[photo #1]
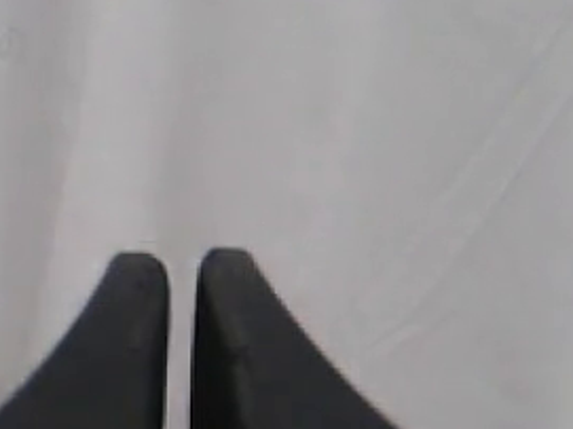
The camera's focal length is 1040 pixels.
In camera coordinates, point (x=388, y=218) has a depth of 31 in.
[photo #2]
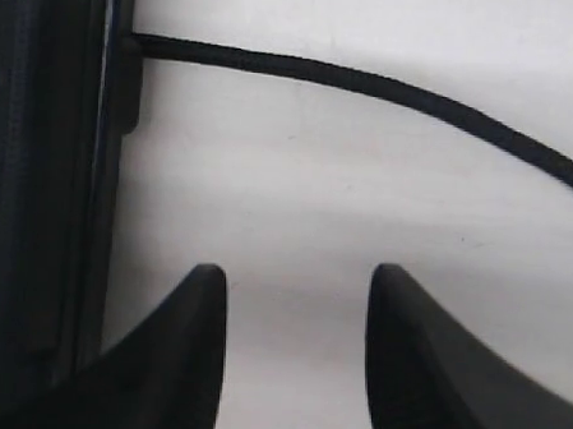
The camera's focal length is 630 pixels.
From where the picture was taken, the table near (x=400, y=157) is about 8 in away.
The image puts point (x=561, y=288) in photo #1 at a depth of 30 in.
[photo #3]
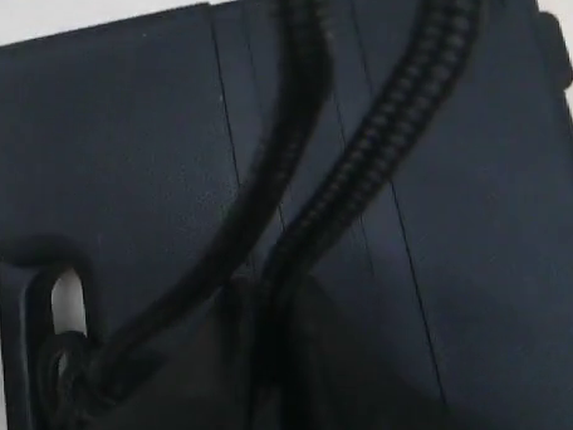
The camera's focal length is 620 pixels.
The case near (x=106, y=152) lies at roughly 8 in from the camera.
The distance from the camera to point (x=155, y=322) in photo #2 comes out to 4 in.
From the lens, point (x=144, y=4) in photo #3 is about 11 in away.
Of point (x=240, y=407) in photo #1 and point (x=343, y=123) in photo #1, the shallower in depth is point (x=240, y=407) in photo #1.
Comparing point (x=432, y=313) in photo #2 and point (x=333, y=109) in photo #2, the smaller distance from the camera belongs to point (x=432, y=313) in photo #2.
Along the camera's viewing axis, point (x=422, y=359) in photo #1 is 31 in out.
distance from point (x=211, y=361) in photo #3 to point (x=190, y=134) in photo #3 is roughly 5 in
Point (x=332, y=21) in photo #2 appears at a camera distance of 7 in.
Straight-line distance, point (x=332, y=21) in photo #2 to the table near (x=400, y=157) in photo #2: 2 in.
